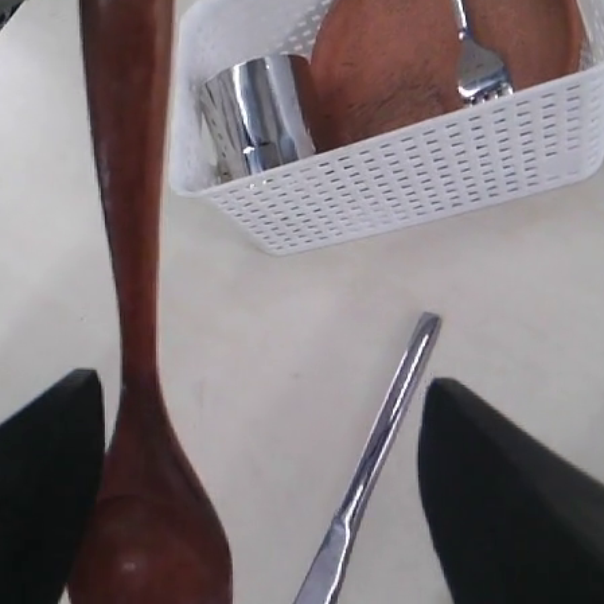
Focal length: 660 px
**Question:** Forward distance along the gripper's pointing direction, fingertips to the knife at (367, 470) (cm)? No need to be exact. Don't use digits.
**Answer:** sixteen centimetres

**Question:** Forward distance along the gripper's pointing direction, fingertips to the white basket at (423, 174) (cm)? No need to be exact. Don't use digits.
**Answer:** twenty-two centimetres

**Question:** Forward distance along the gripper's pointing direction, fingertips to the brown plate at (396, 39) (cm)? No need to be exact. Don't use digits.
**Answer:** thirty centimetres

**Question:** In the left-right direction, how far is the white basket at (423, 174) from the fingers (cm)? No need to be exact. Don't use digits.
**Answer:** right by nine centimetres

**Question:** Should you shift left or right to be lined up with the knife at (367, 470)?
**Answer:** right

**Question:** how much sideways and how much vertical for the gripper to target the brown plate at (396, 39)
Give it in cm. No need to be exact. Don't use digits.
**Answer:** right by nine centimetres / up by six centimetres

